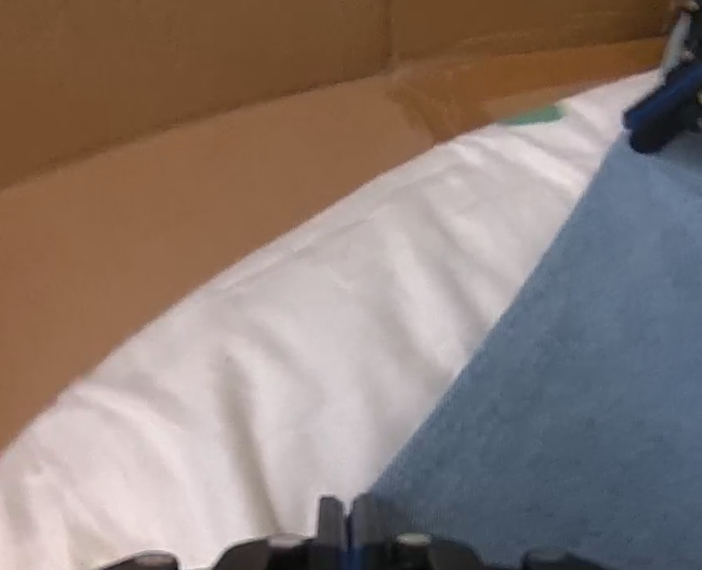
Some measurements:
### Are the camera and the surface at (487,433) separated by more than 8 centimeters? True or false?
True.

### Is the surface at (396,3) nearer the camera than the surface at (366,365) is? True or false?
False.

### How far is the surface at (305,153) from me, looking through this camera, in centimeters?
~30.8 centimeters.

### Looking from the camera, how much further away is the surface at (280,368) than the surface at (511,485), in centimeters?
~5.6 centimeters.

